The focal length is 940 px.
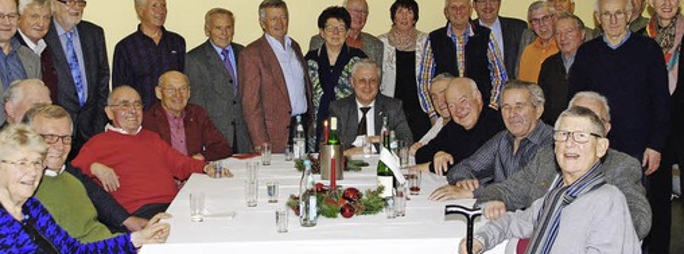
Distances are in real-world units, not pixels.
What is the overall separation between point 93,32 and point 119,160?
4.39 feet

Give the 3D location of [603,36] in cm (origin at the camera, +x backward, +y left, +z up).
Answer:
(-510, -141, 49)

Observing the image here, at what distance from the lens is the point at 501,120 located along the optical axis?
5.00 meters

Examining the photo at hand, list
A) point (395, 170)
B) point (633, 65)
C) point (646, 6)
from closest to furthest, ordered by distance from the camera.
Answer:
1. point (395, 170)
2. point (633, 65)
3. point (646, 6)

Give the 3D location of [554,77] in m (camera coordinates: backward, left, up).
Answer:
(-5.67, -1.27, 0.30)

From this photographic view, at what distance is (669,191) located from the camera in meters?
5.19

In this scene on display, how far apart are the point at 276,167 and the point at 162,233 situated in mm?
1736

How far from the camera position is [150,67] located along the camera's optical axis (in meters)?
6.03

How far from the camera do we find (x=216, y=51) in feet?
20.1

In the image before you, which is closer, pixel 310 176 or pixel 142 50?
pixel 310 176

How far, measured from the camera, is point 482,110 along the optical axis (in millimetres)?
5052

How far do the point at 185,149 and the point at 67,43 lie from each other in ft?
3.17

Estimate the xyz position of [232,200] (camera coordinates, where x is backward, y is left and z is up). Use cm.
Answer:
(-391, 46, -31)

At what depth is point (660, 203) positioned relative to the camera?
17.0 ft

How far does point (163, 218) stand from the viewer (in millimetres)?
3467

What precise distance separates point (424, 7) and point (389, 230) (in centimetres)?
462

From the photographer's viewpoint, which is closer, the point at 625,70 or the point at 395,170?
the point at 395,170

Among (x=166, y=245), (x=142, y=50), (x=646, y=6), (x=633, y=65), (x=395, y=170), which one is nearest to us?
(x=166, y=245)

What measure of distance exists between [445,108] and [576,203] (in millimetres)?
2731

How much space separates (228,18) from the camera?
6151 mm

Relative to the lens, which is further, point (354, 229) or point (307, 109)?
point (307, 109)

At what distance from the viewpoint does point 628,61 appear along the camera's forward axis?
4.95 m

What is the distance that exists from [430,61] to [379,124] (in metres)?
0.86
